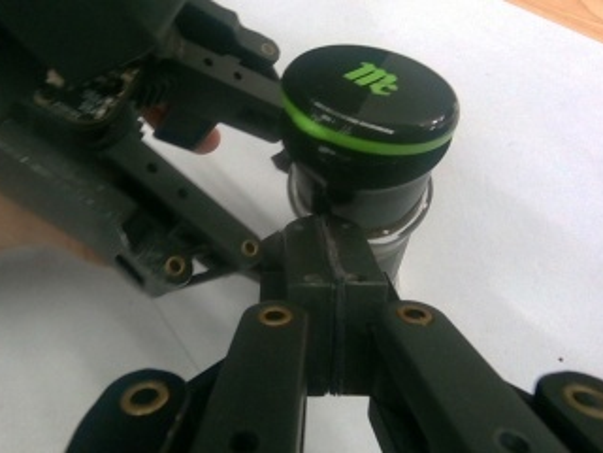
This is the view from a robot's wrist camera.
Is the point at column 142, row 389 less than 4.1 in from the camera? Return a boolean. true
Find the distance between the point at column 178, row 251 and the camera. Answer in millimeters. 101 mm
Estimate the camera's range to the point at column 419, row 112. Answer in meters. 0.081 m
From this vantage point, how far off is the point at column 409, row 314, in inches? 2.9 in
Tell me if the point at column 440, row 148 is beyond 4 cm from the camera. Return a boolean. true
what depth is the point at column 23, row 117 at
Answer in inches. 3.3 in
